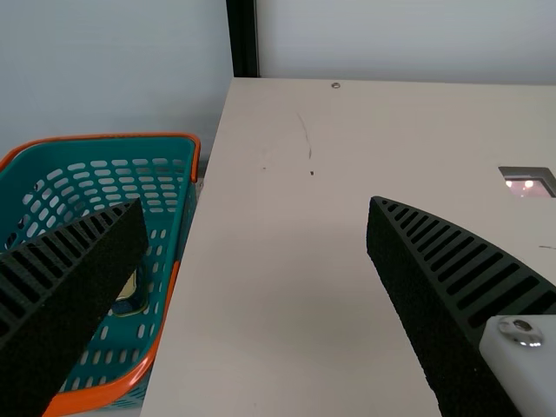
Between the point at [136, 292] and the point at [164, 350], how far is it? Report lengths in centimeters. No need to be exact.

Just about 26 centimeters.

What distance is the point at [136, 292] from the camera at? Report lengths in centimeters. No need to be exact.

Roughly 51 centimeters from the viewpoint.

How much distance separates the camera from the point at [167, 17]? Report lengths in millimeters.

Approximately 529 millimeters.

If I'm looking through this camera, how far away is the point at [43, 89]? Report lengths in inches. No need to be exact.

Its depth is about 25 inches.

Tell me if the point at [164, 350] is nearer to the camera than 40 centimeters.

Yes

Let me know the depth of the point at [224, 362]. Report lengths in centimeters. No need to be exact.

It's about 27 centimeters away.

